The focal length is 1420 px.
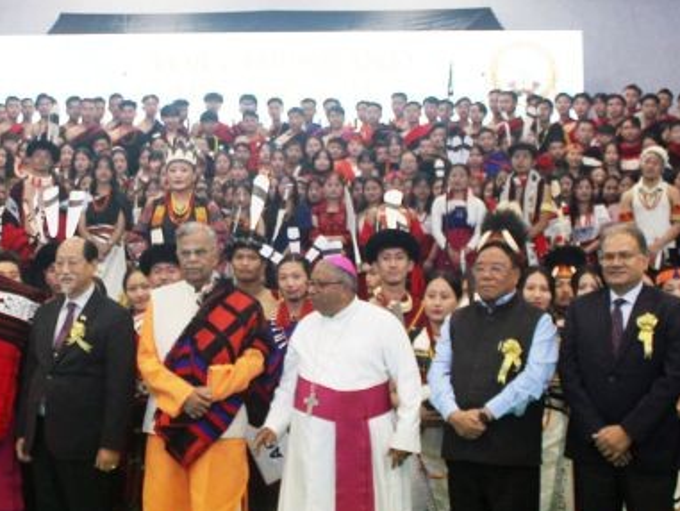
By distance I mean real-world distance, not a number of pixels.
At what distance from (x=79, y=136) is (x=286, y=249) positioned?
2.81 meters

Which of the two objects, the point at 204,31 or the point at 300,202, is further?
the point at 204,31

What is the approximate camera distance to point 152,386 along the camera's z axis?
5303 mm

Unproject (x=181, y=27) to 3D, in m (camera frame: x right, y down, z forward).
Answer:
(-1.59, -2.29, 14.15)

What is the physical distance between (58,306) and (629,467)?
2152mm

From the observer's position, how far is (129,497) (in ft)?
20.4

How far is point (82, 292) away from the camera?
5.42m

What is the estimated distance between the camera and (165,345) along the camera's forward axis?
5.43m

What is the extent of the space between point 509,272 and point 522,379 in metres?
0.39

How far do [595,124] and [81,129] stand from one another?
4.06 metres

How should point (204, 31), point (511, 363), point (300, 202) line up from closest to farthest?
point (511, 363)
point (300, 202)
point (204, 31)

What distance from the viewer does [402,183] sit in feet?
32.1

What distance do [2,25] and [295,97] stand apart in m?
3.22

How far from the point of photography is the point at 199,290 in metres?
5.51

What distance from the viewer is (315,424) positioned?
5.30 meters

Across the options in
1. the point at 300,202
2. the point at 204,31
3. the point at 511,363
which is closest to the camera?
the point at 511,363

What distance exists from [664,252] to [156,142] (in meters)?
3.72

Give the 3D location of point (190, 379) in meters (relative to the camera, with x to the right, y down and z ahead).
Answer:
(-0.56, 0.46, 5.32)

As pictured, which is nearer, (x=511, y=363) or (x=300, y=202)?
(x=511, y=363)

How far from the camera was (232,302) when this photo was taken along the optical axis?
537cm

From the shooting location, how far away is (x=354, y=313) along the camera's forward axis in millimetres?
5374

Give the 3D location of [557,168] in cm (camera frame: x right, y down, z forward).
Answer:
(151, -62, 1029)
